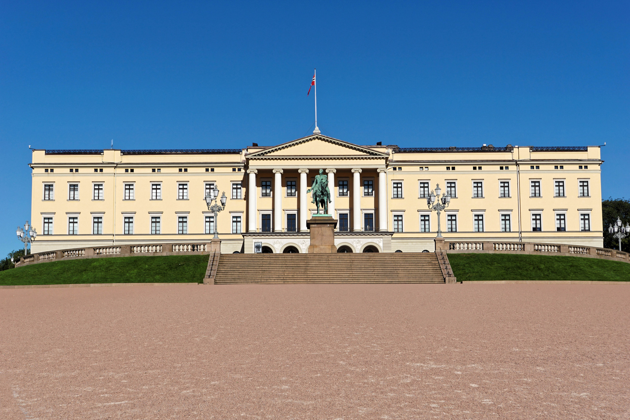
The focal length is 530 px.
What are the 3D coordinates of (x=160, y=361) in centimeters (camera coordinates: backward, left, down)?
(-938, 272, 266)

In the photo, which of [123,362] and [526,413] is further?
[123,362]

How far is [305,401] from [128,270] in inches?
1435

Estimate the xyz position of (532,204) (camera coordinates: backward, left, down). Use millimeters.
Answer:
(-70938, -28891, -749)

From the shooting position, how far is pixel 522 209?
71.0m

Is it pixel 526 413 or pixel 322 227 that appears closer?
pixel 526 413

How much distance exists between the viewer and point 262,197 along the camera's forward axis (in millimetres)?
70875

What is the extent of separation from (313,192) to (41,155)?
42962 millimetres

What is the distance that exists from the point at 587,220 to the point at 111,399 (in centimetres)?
7432

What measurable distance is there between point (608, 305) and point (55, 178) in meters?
68.9

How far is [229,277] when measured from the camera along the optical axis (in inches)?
1436

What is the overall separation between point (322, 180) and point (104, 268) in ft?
65.2

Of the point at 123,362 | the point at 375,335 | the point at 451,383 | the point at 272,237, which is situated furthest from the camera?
the point at 272,237

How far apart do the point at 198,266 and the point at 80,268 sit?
956cm

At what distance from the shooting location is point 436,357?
31.4 feet

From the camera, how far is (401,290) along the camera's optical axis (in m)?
26.7

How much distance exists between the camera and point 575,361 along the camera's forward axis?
30.1ft

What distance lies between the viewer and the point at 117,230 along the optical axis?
70.6m

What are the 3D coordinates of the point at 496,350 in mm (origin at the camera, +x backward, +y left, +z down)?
(-10172, -3462, 2677)

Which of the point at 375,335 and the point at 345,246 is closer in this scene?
the point at 375,335

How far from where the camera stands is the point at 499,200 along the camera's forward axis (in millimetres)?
71438

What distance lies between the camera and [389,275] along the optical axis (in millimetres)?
36219

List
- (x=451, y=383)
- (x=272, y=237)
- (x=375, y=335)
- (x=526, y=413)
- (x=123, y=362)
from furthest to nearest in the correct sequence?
(x=272, y=237) > (x=375, y=335) > (x=123, y=362) > (x=451, y=383) > (x=526, y=413)
